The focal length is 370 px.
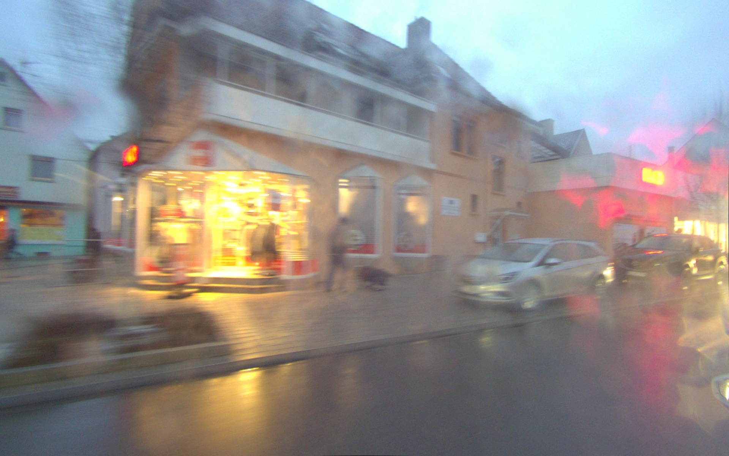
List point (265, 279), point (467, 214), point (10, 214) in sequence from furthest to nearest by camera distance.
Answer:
point (10, 214) → point (467, 214) → point (265, 279)

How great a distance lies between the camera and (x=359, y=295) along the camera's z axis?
8.62 meters

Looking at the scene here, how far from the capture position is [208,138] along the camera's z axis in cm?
896

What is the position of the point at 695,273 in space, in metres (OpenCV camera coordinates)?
(9.92, 1.23, 11.32)

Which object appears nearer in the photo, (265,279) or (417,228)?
(265,279)

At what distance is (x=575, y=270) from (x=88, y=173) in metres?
33.2

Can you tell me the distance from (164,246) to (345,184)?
5.28m

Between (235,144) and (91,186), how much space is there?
924 inches

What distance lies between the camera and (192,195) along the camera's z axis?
29.7ft

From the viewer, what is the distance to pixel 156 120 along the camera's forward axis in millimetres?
5276

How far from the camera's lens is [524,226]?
1948cm

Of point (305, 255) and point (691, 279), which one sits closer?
point (305, 255)

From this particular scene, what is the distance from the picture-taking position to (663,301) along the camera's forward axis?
10.9 meters

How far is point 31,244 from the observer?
22228 millimetres

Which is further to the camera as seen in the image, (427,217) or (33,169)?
(33,169)

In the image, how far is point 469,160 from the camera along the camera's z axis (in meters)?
16.4

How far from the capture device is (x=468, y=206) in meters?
16.3

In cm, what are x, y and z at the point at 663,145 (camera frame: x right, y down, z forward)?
(2730, -756, 3449)

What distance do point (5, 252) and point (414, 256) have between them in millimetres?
23853

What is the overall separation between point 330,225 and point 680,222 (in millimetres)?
24610

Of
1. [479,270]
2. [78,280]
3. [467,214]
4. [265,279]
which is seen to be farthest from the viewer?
[467,214]

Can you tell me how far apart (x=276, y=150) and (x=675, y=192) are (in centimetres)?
2174

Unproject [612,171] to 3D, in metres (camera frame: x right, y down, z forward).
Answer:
(10.97, -2.55, 16.75)
